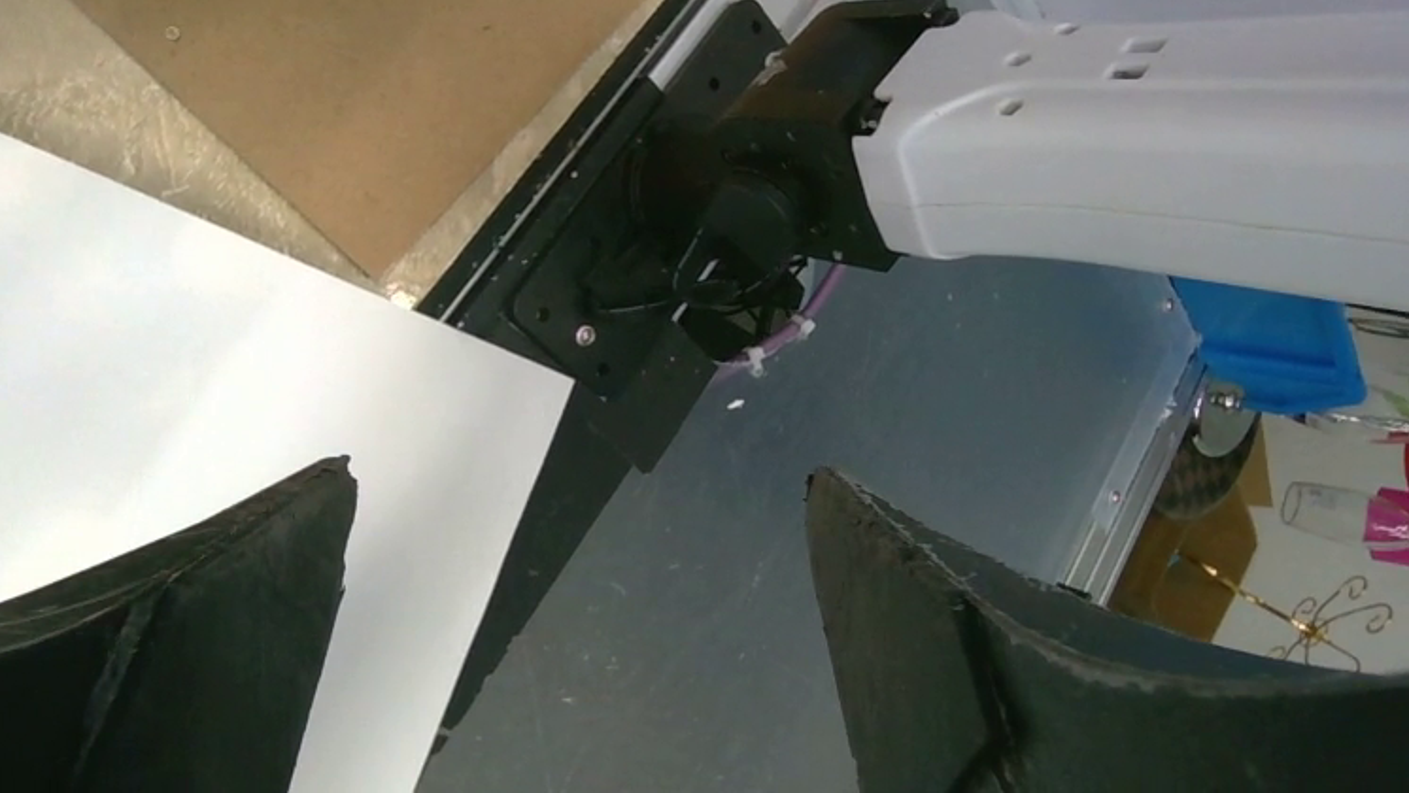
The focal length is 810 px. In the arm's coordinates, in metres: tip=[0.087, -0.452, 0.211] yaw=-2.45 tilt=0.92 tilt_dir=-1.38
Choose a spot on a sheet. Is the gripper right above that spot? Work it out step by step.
Sheet: pixel (91, 367)
Spot straight below the gripper: (326, 378)
Gap right in the picture ≈ -0.077 m
Gap up in the picture ≈ 0.008 m
Picture right, in the arm's axes = (cos(yaw), sin(yaw)) = (cos(-2.45), sin(-2.45)) = (-0.770, -0.638)
Picture up, in the arm's axes = (-sin(yaw), cos(yaw)) = (0.638, -0.770)
Move = gap right × picture right + gap up × picture up = -0.077 × (-0.770, -0.638) + 0.008 × (0.638, -0.770) = (0.064, 0.043) m
New position = tip + move = (0.087, -0.452) + (0.064, 0.043) = (0.151, -0.409) m
Distance to move = √(0.064² + 0.043²) = 0.077 m
Lined up (within 0.02 m)? 0.077 ≥ 0.02, so no
